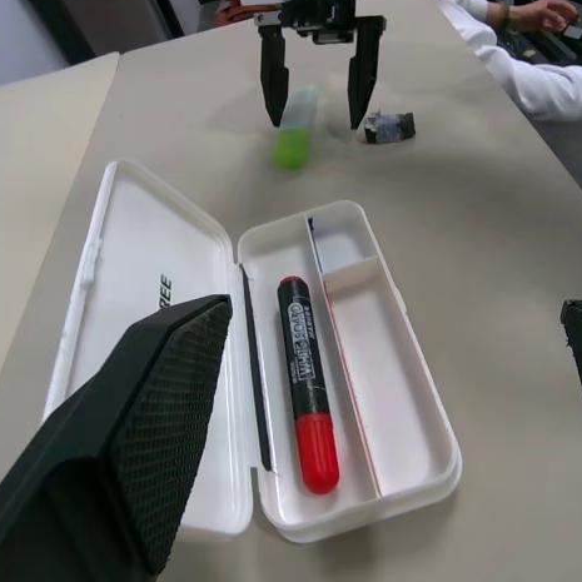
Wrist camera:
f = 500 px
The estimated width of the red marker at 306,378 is 1.6 cm.
